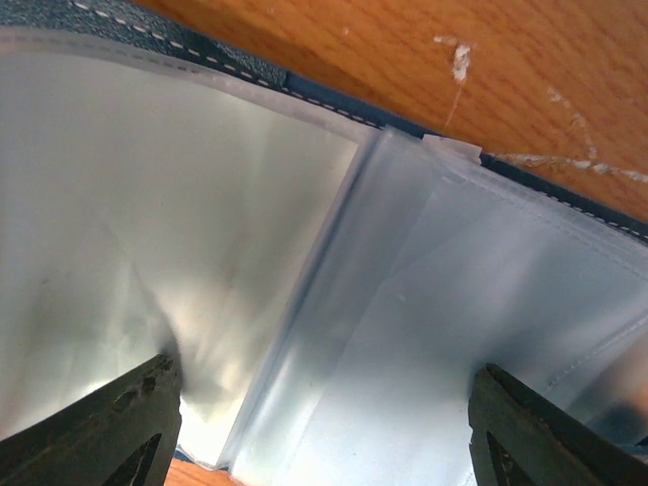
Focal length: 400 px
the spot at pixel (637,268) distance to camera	8.6 cm
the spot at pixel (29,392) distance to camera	9.3 cm
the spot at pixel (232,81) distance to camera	7.2 cm
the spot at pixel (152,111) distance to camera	7.3 cm
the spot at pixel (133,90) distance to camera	7.2 cm
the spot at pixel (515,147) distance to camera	8.1 cm
